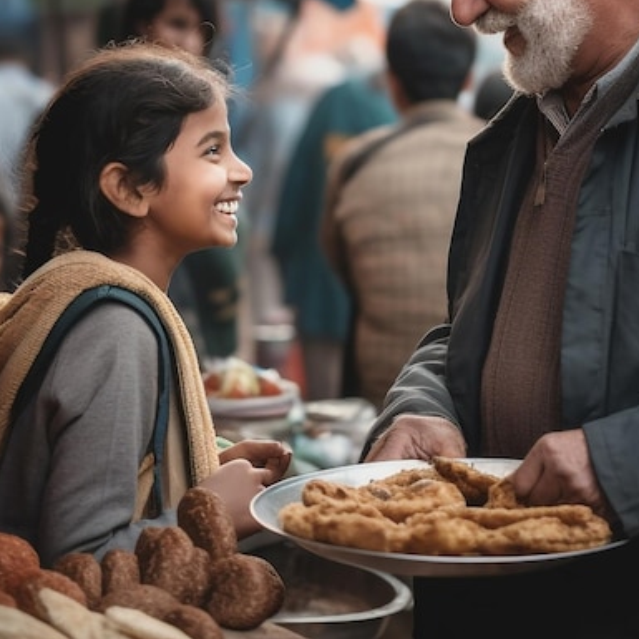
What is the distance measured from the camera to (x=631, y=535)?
7.63 ft

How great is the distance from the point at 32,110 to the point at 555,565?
305 inches

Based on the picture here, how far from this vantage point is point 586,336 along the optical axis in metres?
2.54

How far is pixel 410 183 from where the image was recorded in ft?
18.1

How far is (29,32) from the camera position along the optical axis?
15131mm

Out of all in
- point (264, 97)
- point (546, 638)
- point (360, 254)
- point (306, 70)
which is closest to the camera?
point (546, 638)

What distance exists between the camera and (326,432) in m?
4.77

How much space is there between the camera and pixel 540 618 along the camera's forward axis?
108 inches

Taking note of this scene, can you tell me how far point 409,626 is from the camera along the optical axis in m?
5.11

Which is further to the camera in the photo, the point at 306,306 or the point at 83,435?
the point at 306,306

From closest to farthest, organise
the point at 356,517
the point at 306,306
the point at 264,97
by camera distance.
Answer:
the point at 356,517, the point at 306,306, the point at 264,97

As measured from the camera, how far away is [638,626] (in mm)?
2484

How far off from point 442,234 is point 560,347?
288 centimetres

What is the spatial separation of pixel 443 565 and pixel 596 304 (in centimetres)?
61

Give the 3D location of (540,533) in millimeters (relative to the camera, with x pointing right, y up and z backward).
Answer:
(347, -336, -2261)

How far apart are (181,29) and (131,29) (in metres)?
0.23

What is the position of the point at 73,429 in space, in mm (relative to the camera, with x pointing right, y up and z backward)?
(-441, -196, -2612)

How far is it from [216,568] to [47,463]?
0.49 m

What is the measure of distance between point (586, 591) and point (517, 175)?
0.87 metres

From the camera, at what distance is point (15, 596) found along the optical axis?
2.25 metres

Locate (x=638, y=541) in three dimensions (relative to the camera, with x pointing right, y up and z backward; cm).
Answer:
(56, -39, -251)

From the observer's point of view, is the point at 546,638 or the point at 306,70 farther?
the point at 306,70

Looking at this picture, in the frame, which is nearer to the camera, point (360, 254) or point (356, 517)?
point (356, 517)
